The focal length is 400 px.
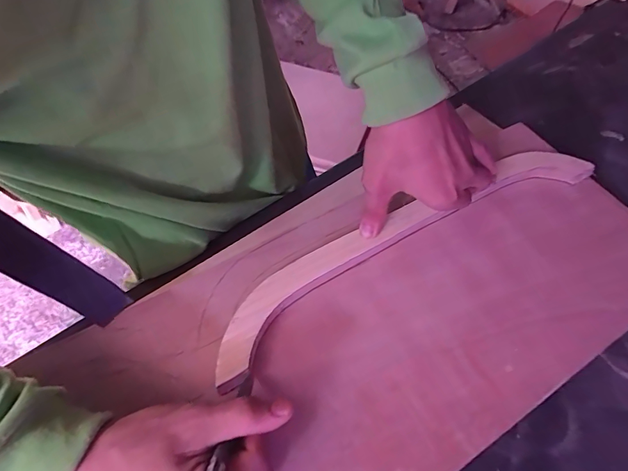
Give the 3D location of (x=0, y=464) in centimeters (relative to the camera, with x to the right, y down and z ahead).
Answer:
(-16.4, 12.0, 21.1)

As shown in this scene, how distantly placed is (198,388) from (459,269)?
0.839 feet

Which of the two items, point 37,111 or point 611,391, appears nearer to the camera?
point 37,111

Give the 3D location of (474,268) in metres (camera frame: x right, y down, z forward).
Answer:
(0.155, 0.032, 0.379)

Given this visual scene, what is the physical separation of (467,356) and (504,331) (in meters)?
0.043

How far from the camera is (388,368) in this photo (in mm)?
320

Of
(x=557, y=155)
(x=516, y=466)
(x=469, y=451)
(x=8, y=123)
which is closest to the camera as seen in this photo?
(x=8, y=123)

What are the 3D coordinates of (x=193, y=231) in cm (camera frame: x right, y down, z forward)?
(-12.1, -0.3, 40.2)

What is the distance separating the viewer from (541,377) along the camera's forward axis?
32.1 cm

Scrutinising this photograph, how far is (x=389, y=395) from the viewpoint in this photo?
30.9 cm

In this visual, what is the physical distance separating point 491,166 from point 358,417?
25.3cm

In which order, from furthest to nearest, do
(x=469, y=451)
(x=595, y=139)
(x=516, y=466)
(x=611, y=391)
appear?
1. (x=595, y=139)
2. (x=611, y=391)
3. (x=516, y=466)
4. (x=469, y=451)

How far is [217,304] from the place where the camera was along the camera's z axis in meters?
0.348

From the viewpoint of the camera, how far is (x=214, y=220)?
0.406m

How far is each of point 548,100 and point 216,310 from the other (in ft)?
2.056

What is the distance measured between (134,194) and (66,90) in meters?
0.097

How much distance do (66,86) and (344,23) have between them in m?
0.187

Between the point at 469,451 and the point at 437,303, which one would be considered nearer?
the point at 469,451

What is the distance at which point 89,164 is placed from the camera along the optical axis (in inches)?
11.80

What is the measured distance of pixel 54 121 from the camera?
10.33 inches

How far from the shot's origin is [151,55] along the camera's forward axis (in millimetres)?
264

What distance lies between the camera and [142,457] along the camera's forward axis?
21.8 cm

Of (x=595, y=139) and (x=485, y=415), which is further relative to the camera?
(x=595, y=139)
